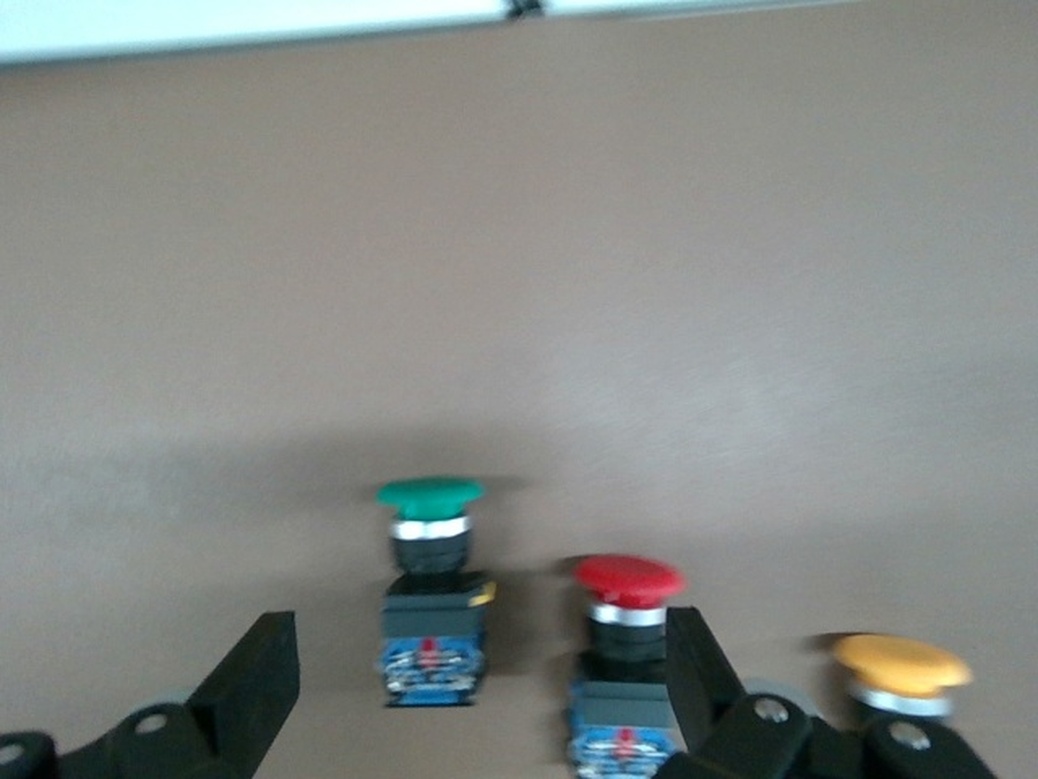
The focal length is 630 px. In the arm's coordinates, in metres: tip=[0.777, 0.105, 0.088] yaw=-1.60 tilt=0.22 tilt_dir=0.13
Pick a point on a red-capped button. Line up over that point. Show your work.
Red-capped button: at (625, 658)
Spot straight below the gripper: (501, 566)
Error right in the image ≈ 0.044 m
Error up in the image ≈ -0.028 m
Image right, in the arm's axes = (cos(yaw), sin(yaw)) = (cos(-1.60), sin(-1.60)) = (-0.029, -1.000)
Image up, in the arm's axes = (-sin(yaw), cos(yaw)) = (1.000, -0.029)
Move = error right × image right + error up × image up = 0.044 × (-0.029, -1.000) + (-0.028) × (1.000, -0.029) = (-0.029, -0.043) m
Target = tip + move = (0.777, 0.105) + (-0.029, -0.043) = (0.748, 0.062) m
Distance to move = √((-0.029)² + (-0.043)²) = 0.052 m
Already lined up (within 0.02 m)? 0.052 ≥ 0.02, so no
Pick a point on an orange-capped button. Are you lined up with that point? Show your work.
Orange-capped button: at (900, 674)
Spot straight below the gripper: (501, 566)
Error right in the image ≈ 0.139 m
Error up in the image ≈ -0.035 m
Image right, in the arm's axes = (cos(yaw), sin(yaw)) = (cos(-1.60), sin(-1.60)) = (-0.029, -1.000)
Image up, in the arm's axes = (-sin(yaw), cos(yaw)) = (1.000, -0.029)
Move = error right × image right + error up × image up = 0.139 × (-0.029, -1.000) + (-0.035) × (1.000, -0.029) = (-0.039, -0.138) m
Target = tip + move = (0.777, 0.105) + (-0.039, -0.138) = (0.738, -0.033) m
Distance to move = √((-0.039)² + (-0.138)²) = 0.143 m
Lined up (within 0.02 m)? 0.143 ≥ 0.02, so no
